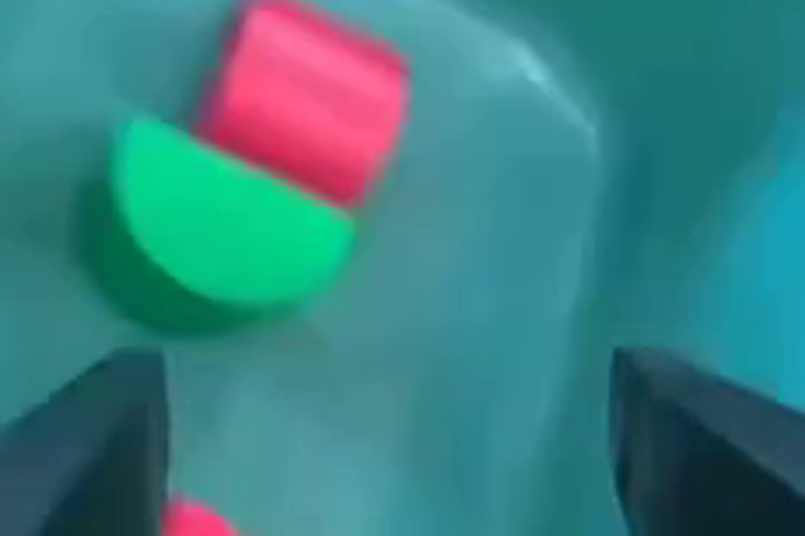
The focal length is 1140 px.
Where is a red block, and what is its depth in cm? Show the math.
Position in the image: (302, 89)
Opposite edges: (221, 55), (394, 142)
Size in the image = √((394 - 221)² + (142 - 55)²) = 194 px
Real size ≈ 3.3 cm
Distance from the camera = focal length · real size / size in the image = 1140 · 3.3 / 194 = 19.4 cm
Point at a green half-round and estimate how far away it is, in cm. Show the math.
Position in the image: (218, 229)
Opposite edges: (91, 193), (309, 298)
Size in the image = √((309 - 91)² + (298 - 193)²) = 242 px
Real size ≈ 3.8 cm
Distance from the camera = focal length · real size / size in the image = 1140 · 3.8 / 242 = 17.9 cm
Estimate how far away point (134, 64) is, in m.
0.20
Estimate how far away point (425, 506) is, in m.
0.20
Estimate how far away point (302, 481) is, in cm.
19.5
